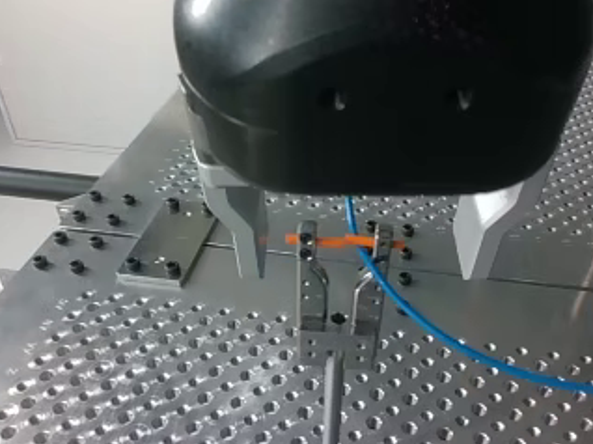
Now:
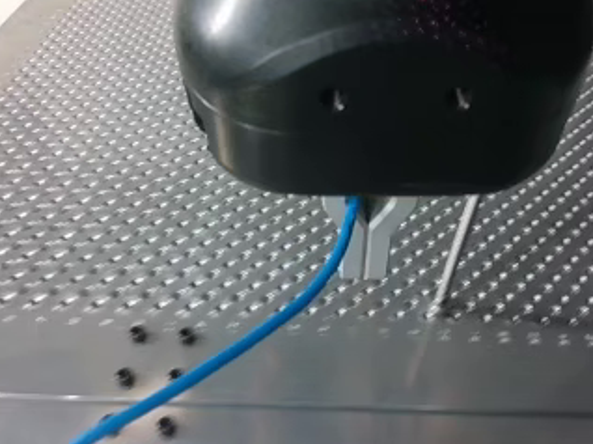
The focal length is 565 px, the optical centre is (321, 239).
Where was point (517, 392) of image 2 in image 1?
out of view
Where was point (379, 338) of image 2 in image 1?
[562, 245]
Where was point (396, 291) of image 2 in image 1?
[573, 217]
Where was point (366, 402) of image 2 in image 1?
[556, 281]
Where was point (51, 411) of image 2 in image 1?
hidden
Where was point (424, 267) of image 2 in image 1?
out of view
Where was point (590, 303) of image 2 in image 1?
out of view
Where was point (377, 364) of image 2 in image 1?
[562, 260]
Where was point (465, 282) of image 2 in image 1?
out of view
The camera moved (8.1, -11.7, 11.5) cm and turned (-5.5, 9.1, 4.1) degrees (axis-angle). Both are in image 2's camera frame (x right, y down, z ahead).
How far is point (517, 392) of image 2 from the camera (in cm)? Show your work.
Match in image 1: out of view, so can't triangulate
Depth by eye ≈ 34.7 cm
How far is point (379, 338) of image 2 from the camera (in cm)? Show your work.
Match in image 1: (562, 245)
Lens distortion: small
Corrected for the turn = (562, 245) rotated by (5.5, -9.1, -4.1) degrees = (461, 178)
Parallax in y = 178 - 338 = -160 px
Pixels from centre = 178 - 239 = -61 px
Depth = (focal length × move down - pixels from centre × move ahead) / parallax = (565 × (-11.7) - (-61) × 11.5) / (-160) = (-6610.5 - (-701.5)) / (-160) = -5909 / (-160) = 36.9 cm
